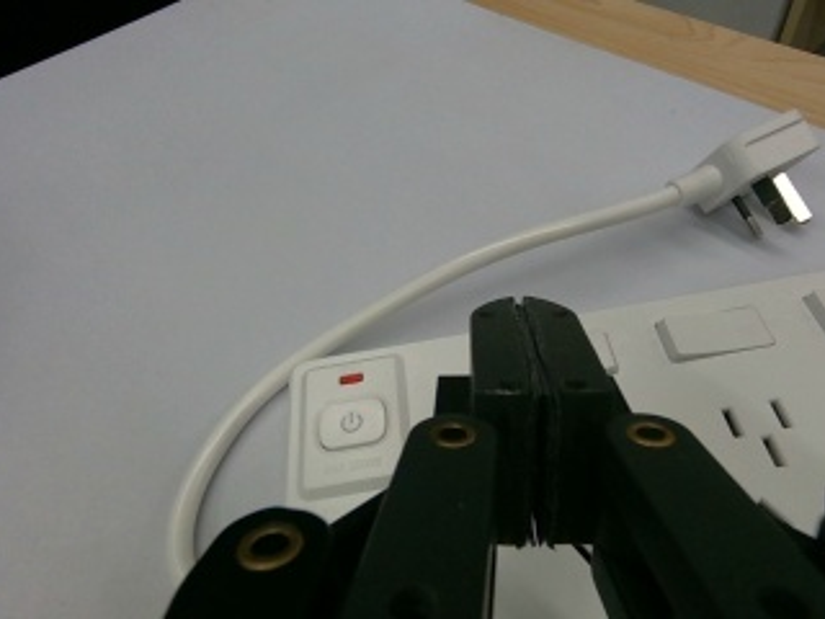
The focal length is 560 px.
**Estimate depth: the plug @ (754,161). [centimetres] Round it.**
19 cm.

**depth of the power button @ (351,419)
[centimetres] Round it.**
15 cm.

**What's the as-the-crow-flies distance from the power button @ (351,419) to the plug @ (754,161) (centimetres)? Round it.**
15 cm.

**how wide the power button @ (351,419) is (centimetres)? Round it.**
1 cm.

